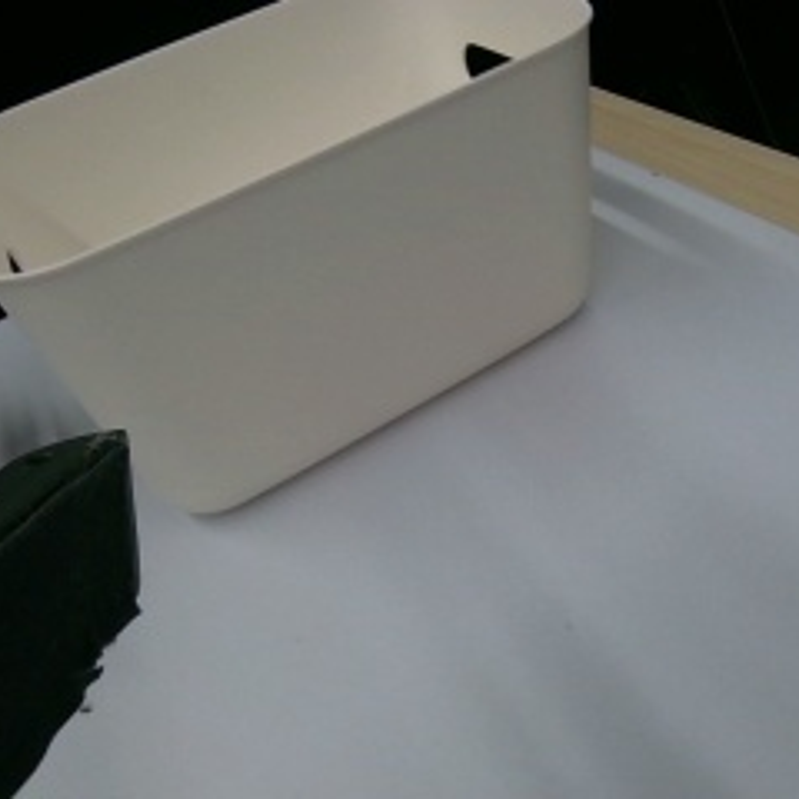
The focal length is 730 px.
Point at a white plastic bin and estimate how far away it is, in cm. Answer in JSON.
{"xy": [271, 224], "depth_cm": 25.0}
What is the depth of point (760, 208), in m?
0.447
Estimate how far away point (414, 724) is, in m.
0.248
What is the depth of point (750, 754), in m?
0.219
